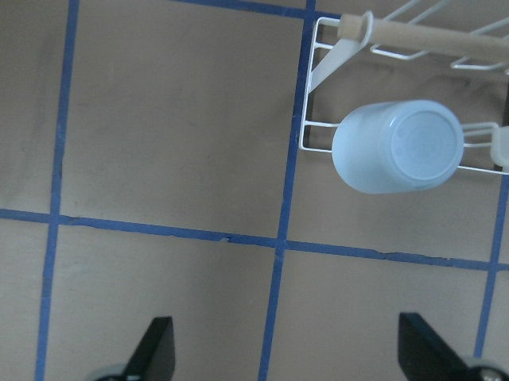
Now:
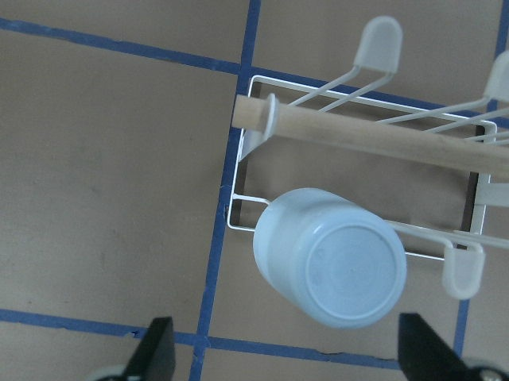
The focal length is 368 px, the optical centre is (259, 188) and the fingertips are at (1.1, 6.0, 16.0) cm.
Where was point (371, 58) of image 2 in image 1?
out of view
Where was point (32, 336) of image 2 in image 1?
[148, 242]
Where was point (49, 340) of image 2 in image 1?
[162, 245]
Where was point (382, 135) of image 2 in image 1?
[448, 37]
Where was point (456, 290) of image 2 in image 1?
[502, 159]
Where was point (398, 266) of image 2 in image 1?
[457, 139]
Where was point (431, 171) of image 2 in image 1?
[472, 95]
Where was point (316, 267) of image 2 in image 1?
[398, 143]
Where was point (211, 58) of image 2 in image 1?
[281, 6]
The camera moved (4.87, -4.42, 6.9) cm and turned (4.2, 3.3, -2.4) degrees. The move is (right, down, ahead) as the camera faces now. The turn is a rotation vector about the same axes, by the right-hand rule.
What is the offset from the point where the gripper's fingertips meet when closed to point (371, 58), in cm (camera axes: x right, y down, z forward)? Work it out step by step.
Same point in image 1: out of view, so can't triangulate
Depth ≈ 17.0 cm
Right of the camera = (x − centre x) × depth ÷ focal length = (371 − 259) × 17.0 ÷ 368 = 5.2 cm
Down from the camera = (y − centre y) × depth ÷ focal length = (58 − 188) × 17.0 ÷ 368 = -6.0 cm
From the fingertips = (right, down, depth) − fingertips = (5.2, -6.0, 17.0) − (1.1, 6.0, 16.0) = (4.1, -12.0, 1.0) cm
Between the fingers? no
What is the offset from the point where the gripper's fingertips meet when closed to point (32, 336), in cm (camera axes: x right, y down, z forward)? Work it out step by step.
Same point in image 1: (148, 242)
Lens distortion: small
Without the rotation = (148, 242) rotated by (-4.2, -3.3, 2.4) degrees = (120, 266)
Shift in x = 120 − 32 = 88 px
Pixels from centre = 120 − 259 = -139 px
Depth = (focal length × move right − pixels from centre × move ahead) ÷ shift = (368 × 4.87 − (-139) × 6.9) ÷ 88 = (1792.16 − (-959.1)) ÷ 88 = 2751.26 ÷ 88 = 31.3 cm
Right of the camera ≈ -19.5 cm
Down from the camera ≈ 12.7 cm
From the fingertips = (right, down, depth) − fingertips = (-19.5, 12.7, 31.3) − (1.1, 6.0, 16.0) = (-20.6, 6.7, 15.3) cm
Between the fingers? no
